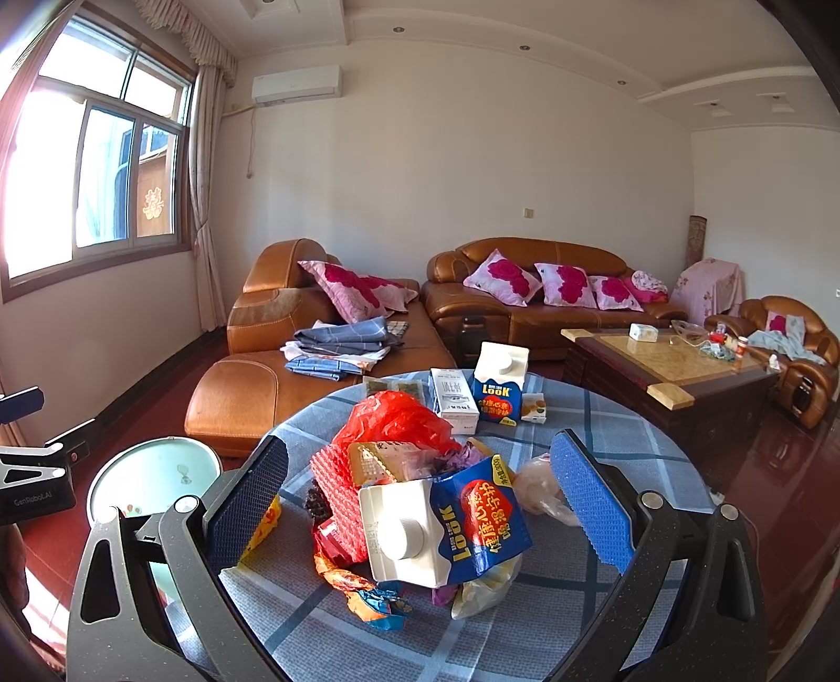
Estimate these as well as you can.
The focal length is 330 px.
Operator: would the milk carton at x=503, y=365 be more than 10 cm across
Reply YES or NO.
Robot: NO
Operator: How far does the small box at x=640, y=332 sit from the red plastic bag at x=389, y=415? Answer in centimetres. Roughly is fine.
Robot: 154
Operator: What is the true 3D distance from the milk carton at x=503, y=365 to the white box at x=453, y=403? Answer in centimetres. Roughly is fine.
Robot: 9
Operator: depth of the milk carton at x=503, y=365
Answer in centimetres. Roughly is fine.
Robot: 43
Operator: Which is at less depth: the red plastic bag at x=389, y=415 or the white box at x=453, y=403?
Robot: red plastic bag
